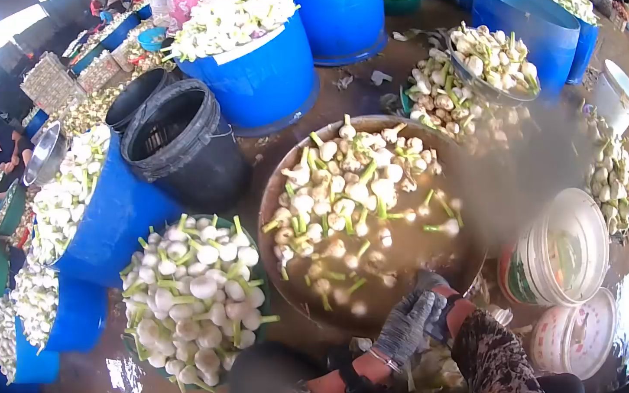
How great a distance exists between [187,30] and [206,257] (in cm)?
84.8

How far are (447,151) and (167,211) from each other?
931 mm

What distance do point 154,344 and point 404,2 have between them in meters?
2.223

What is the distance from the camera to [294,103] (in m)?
1.073

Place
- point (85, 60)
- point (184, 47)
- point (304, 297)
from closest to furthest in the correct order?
point (304, 297) → point (184, 47) → point (85, 60)

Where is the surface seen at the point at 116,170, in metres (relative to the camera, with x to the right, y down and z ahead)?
(-0.610, -0.080, 0.660)

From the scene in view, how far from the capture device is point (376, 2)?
3.310ft

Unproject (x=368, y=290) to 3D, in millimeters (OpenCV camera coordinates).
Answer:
(138, 231, 625)

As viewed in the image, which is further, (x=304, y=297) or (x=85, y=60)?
(x=85, y=60)

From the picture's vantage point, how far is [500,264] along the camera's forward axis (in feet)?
2.121

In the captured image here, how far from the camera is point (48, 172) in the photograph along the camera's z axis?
0.517 meters

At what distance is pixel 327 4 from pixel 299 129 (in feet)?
1.899

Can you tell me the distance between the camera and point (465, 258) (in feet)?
2.032

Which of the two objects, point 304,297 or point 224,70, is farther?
point 224,70

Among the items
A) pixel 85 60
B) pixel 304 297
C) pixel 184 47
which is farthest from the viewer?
pixel 85 60

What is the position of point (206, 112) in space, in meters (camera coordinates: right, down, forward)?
(-0.305, -0.240, 0.690)

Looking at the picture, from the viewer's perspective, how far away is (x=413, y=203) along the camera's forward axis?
28.50 inches

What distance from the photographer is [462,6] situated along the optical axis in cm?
139.9

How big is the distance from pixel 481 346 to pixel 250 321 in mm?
530

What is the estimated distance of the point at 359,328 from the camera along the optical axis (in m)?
0.601

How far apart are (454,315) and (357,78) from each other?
3.545 feet

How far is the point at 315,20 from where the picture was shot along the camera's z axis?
0.958 meters

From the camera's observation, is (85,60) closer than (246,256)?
No
